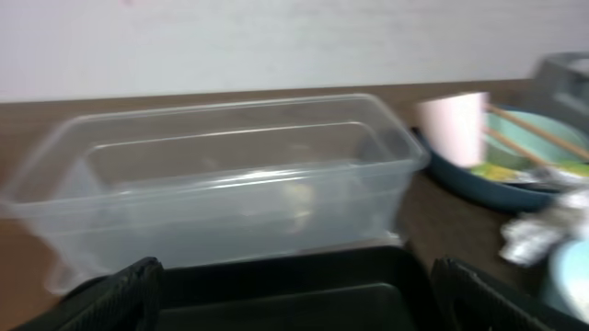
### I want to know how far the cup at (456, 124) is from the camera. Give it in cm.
33.1

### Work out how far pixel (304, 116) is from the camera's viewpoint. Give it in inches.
13.0

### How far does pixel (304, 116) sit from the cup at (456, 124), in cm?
16.9

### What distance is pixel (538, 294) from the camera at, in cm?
25.2

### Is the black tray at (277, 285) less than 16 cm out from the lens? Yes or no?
No

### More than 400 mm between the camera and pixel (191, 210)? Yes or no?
No

